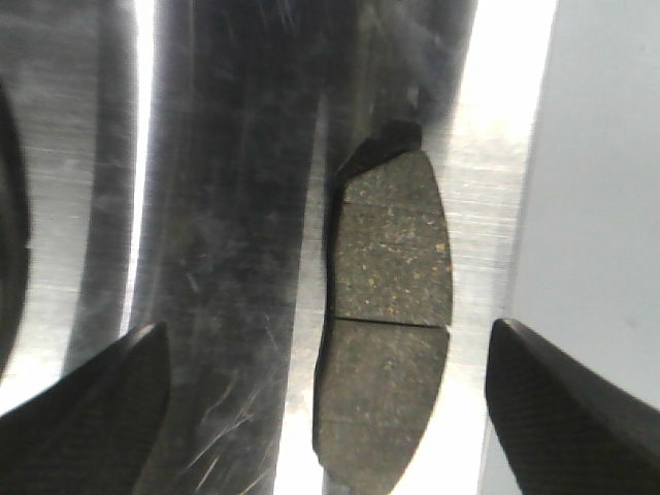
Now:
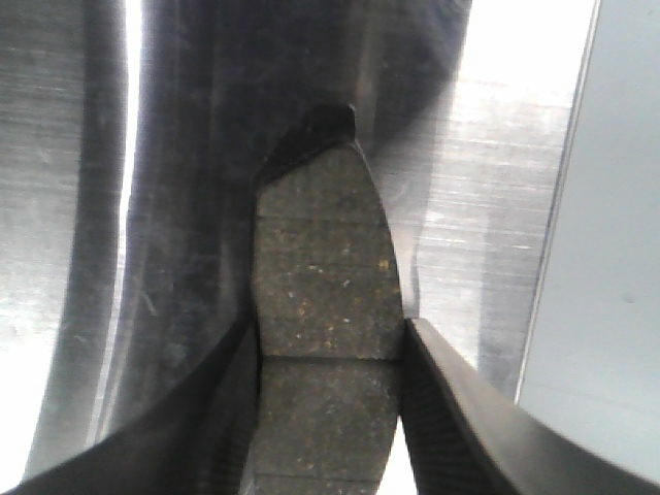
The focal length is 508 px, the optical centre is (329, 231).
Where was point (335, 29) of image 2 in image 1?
[345, 63]
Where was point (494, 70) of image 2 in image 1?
[470, 94]
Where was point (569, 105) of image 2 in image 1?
[532, 121]
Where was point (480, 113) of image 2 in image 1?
[459, 128]
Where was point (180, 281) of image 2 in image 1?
[219, 263]
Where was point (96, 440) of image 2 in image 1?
hidden
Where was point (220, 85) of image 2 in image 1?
[254, 106]
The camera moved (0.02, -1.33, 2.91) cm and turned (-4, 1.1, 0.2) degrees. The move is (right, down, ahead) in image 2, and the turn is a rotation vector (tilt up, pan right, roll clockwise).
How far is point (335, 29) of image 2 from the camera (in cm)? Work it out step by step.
Match in image 1: (345, 63)
Lens distortion: small
Corrected for the turn = (345, 63) rotated by (4, -1.1, -0.2) degrees = (335, 23)
Shift in y = 23 - 29 = -6 px, too small to triangulate
Depth: about 11.5 cm
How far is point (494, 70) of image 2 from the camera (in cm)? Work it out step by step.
Match in image 1: (470, 94)
Lens distortion: small
Corrected for the turn = (470, 94) rotated by (4, -1.1, -0.2) degrees = (462, 55)
Shift in x = 462 - 494 = -32 px
Pixels from centre = 462 - 329 = 133 px
Depth = (focal length * move right - pixels from centre * move ahead) / shift = (508 * 0.02 - 133 * 2.91) / (-32) = (10.16 - 387.03) / (-32) = -376.87 / (-32) = 11.8 cm
